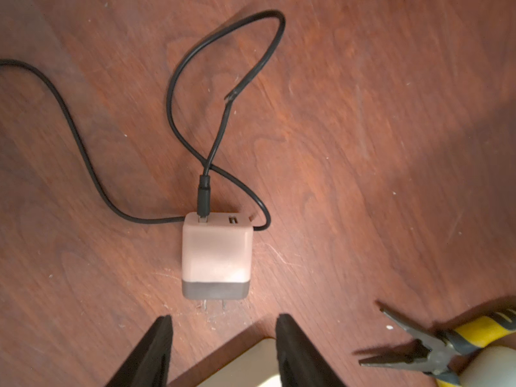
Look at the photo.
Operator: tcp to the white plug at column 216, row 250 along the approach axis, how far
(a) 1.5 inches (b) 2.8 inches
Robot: (a) 1.5 inches
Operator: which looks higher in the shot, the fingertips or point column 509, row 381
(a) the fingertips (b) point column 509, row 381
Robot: (a) the fingertips
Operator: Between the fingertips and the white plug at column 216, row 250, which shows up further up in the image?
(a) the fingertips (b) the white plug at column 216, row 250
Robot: (b) the white plug at column 216, row 250
